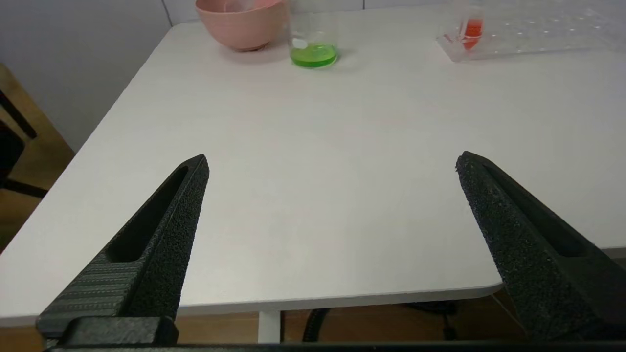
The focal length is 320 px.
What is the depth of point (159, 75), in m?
0.473
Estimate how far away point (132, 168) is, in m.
0.336
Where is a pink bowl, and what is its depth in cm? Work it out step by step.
Location: (244, 30)
Edges: (204, 25), (282, 25)
Size in pixels = 282 - 204 = 78 px
Real size ≈ 12.3 cm
Depth = focal length · real size / size in pixels = 320 · 12.3 / 78 = 50.5 cm
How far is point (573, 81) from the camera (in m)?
0.400
